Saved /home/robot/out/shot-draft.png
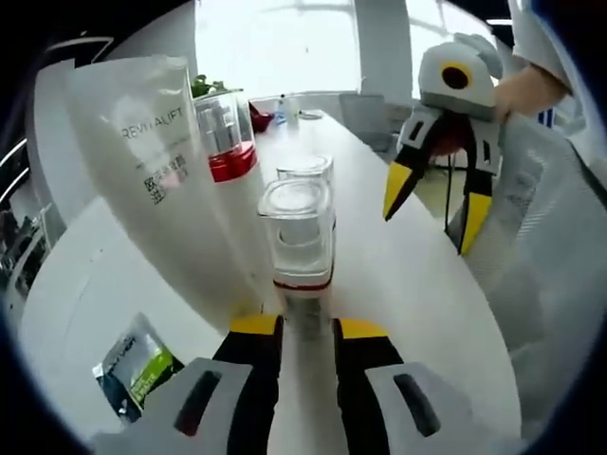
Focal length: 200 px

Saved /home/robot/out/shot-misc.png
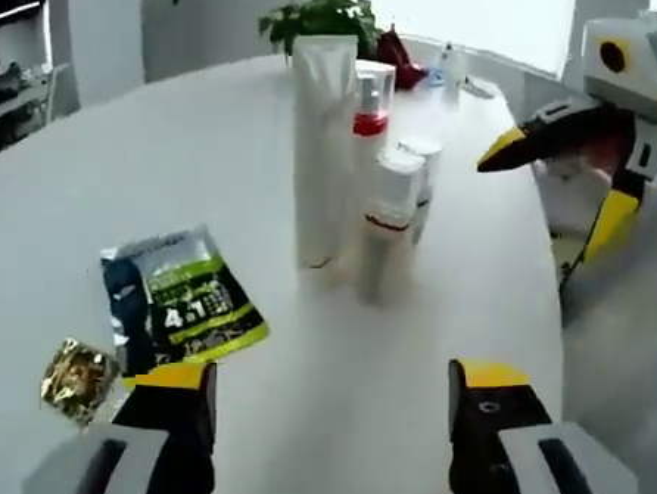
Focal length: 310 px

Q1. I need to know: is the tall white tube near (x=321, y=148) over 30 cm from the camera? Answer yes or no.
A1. no

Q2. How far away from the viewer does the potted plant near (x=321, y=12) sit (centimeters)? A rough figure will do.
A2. 70 cm

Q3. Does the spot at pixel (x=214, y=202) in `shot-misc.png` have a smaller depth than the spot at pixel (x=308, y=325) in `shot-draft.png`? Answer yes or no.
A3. no

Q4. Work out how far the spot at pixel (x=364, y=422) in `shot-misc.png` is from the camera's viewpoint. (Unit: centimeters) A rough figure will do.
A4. 18 cm

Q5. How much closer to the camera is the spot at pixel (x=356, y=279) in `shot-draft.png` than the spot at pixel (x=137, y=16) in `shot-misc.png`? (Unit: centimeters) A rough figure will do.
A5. 159 cm

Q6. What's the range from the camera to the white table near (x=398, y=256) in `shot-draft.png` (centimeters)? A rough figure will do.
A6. 21 cm

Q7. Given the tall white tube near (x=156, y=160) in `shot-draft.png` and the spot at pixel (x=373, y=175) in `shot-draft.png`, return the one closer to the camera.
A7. the tall white tube near (x=156, y=160) in `shot-draft.png`

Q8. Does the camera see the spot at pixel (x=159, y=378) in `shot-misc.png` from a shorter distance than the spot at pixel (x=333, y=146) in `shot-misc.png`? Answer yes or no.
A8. yes

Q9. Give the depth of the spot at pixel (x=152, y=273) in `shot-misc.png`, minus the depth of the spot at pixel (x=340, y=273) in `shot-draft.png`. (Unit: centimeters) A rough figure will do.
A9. 5 cm

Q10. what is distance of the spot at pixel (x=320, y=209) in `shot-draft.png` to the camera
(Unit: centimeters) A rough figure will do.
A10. 7 cm

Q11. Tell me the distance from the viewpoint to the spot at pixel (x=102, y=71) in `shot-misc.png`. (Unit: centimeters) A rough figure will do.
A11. 178 cm

